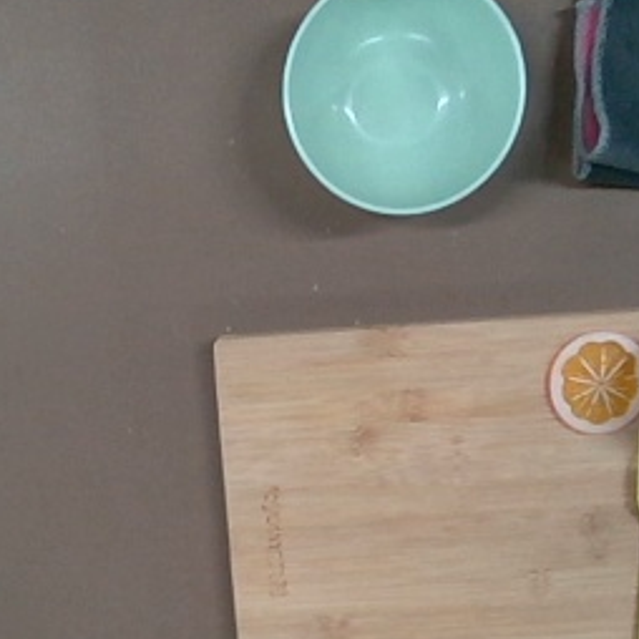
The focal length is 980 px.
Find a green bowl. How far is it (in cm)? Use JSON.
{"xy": [406, 71], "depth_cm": 51.4}
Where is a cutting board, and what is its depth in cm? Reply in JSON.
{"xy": [438, 544], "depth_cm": 56.9}
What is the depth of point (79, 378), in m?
0.567
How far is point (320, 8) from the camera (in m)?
0.472
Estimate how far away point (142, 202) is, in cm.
54.6
